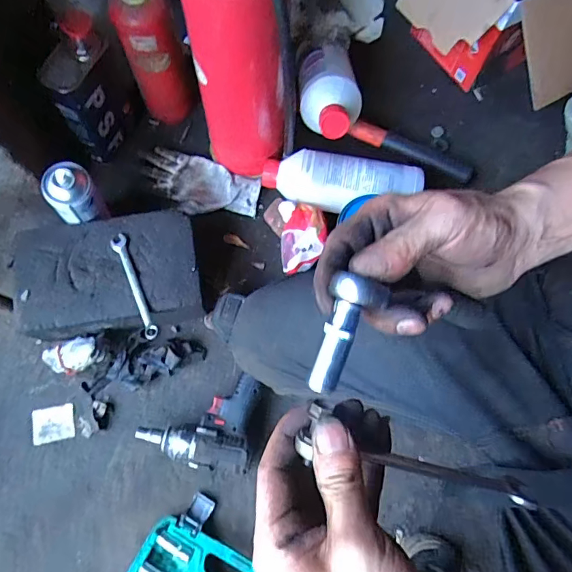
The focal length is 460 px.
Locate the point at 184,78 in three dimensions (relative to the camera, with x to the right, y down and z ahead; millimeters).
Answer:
(-167, -342, 753)

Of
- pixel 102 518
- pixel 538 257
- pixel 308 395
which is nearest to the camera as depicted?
pixel 538 257

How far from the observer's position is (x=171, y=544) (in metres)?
0.623

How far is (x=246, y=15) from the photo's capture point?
19.80 inches

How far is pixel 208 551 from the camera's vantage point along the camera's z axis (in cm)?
61.9

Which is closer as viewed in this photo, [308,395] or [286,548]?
[286,548]

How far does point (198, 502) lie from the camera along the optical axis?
0.655 meters

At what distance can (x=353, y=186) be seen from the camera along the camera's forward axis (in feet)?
2.390

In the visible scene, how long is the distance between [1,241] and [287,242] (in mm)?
469

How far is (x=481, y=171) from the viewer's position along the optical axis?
0.863 metres

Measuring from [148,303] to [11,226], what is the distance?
301 mm

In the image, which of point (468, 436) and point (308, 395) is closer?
point (468, 436)

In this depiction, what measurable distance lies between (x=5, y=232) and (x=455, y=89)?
87.9 cm

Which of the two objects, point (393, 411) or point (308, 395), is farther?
point (308, 395)

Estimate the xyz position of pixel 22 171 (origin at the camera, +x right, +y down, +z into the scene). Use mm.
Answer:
(-378, -164, 655)

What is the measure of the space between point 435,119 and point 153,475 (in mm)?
791

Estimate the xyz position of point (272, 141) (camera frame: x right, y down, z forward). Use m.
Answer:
(-0.023, -0.235, 0.740)

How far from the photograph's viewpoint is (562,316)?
0.443m

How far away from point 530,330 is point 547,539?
0.618 ft

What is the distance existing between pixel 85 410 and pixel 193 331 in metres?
0.199

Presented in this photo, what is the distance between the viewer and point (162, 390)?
2.314 feet

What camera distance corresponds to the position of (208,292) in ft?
2.456

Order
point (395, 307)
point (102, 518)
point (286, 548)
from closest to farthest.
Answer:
1. point (286, 548)
2. point (395, 307)
3. point (102, 518)
